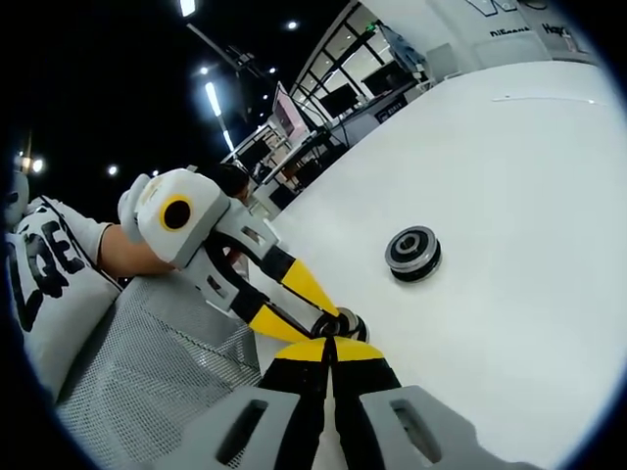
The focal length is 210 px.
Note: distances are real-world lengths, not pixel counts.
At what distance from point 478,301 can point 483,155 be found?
0.18 metres

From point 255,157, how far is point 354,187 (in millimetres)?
3172

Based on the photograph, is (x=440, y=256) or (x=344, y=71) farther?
(x=344, y=71)

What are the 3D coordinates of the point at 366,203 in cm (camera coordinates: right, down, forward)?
(6.3, -5.3, 28.3)

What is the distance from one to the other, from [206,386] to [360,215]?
280mm

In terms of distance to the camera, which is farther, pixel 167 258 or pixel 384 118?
pixel 384 118

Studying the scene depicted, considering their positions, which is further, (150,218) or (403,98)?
(403,98)

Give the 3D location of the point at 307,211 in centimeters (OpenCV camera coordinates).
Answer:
(-3.2, -6.2, 44.3)

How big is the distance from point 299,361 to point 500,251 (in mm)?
137

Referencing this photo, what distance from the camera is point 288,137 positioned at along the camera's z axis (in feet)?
2.84

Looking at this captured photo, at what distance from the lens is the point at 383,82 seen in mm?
2158

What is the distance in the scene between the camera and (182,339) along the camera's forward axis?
18.9 centimetres

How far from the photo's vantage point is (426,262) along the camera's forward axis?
0.13m

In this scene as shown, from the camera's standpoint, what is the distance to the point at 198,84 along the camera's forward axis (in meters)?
2.01

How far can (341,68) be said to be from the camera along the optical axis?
278.0 centimetres

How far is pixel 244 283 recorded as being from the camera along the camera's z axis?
15.6 centimetres

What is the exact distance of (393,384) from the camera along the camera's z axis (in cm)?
5.9

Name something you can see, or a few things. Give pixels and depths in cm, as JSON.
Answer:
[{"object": "small metal wheel", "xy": [347, 322], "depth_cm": 13.1}]
